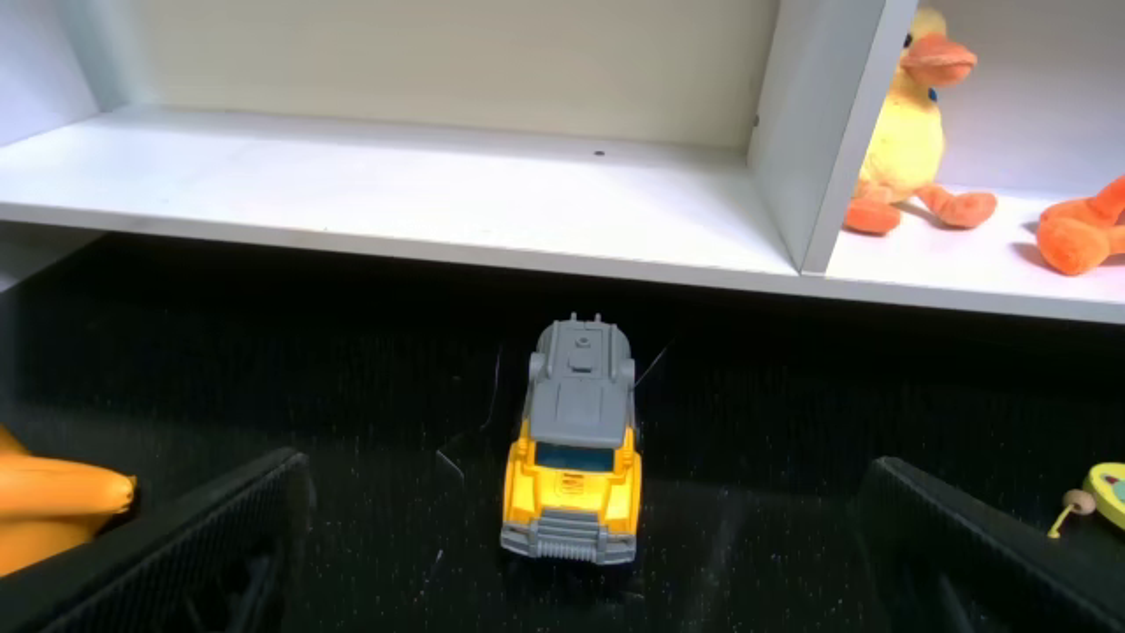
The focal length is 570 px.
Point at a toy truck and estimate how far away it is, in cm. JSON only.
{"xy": [572, 482], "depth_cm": 23.2}
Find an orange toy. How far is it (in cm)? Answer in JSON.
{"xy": [1080, 236], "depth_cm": 29.2}
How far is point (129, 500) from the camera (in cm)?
24.8
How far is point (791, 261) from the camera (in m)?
0.302
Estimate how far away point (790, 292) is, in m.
0.296
